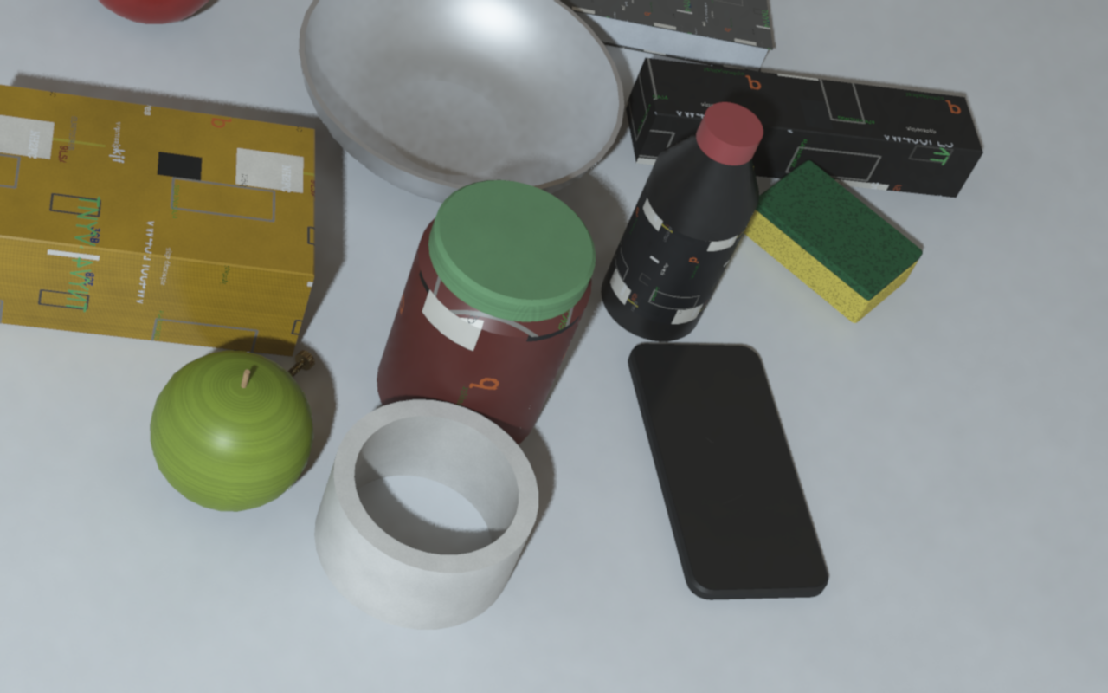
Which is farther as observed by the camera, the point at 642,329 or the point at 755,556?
the point at 642,329

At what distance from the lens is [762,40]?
4.037ft

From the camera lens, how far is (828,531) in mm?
1034

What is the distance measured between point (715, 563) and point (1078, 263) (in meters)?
0.355

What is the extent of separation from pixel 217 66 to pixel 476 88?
0.145 metres

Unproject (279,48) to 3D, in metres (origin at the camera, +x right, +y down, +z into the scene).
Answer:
(-0.153, -0.166, 1.146)

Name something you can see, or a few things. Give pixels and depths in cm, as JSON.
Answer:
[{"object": "jar", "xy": [490, 304], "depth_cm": 91.3}, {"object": "phone", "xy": [725, 473], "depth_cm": 102.9}]

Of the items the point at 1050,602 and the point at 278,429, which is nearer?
the point at 278,429

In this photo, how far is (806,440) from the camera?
1.069 meters

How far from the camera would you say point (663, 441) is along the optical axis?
1031mm

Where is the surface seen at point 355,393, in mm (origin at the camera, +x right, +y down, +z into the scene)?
(-97, 23, 1008)

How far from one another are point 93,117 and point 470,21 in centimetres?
26.2

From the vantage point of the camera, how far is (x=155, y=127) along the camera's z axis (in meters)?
0.997

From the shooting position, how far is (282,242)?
38.30 inches

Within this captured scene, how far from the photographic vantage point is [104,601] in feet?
2.950

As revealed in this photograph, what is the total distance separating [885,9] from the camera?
4.325 feet

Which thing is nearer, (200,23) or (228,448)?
(228,448)

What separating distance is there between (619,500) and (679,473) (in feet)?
0.113
